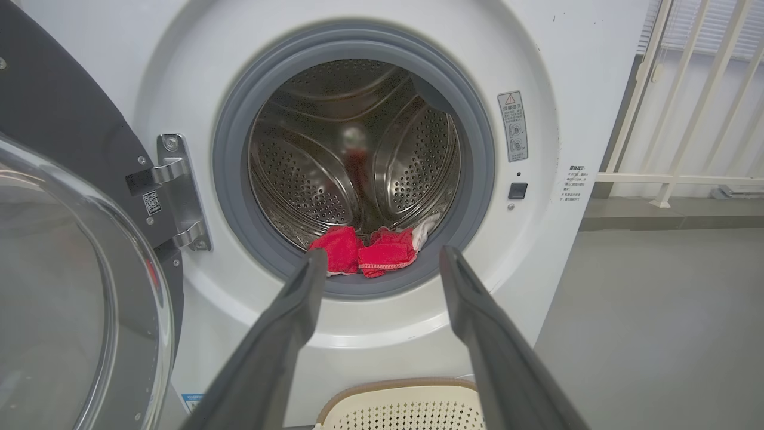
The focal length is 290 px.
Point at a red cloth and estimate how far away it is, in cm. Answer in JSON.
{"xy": [388, 254], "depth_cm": 45.0}
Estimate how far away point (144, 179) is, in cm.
27.6
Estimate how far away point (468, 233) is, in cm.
40.0
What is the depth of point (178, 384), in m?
0.446
